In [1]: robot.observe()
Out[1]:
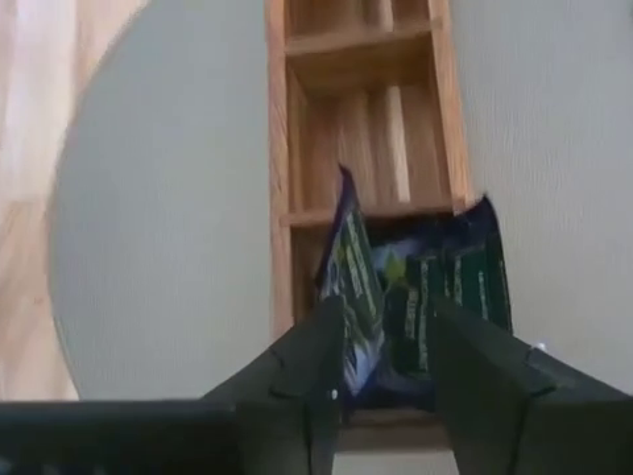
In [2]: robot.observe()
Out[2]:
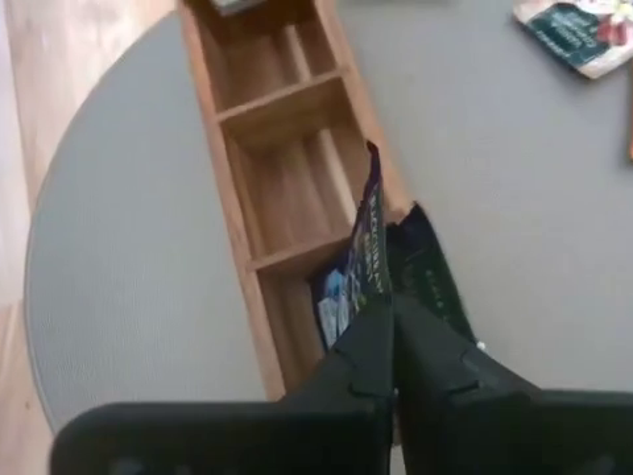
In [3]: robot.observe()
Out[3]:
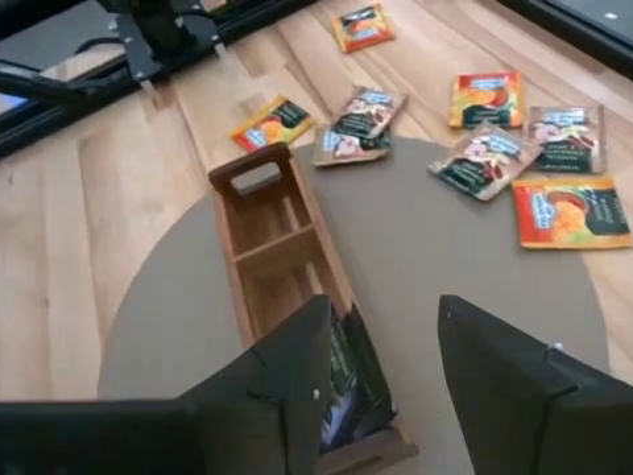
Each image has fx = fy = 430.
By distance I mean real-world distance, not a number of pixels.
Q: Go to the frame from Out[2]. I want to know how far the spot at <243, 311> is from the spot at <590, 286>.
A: Roughly 6.8 inches.
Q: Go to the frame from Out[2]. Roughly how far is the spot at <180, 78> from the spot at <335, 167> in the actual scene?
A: Roughly 5.0 inches.
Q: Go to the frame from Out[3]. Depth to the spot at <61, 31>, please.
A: Roughly 30.2 inches.
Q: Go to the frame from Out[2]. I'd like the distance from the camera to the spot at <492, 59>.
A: Roughly 9.4 inches.
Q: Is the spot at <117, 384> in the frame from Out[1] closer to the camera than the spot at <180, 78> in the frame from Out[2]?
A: Yes.
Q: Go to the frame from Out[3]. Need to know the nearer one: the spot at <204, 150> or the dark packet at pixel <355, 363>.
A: The dark packet at pixel <355, 363>.
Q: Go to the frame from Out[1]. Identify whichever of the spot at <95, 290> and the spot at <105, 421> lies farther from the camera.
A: The spot at <95, 290>.
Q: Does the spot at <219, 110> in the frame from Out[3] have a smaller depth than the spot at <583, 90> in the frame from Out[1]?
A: No.
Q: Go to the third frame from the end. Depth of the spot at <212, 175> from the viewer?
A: Roughly 9.3 inches.
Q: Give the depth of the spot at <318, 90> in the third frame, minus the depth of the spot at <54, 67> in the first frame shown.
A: 8.0 inches.
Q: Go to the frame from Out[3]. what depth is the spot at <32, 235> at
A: Roughly 18.9 inches.
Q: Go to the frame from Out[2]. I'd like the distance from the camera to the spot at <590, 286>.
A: Roughly 7.6 inches.
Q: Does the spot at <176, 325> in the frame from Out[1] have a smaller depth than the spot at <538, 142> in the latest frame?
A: Yes.
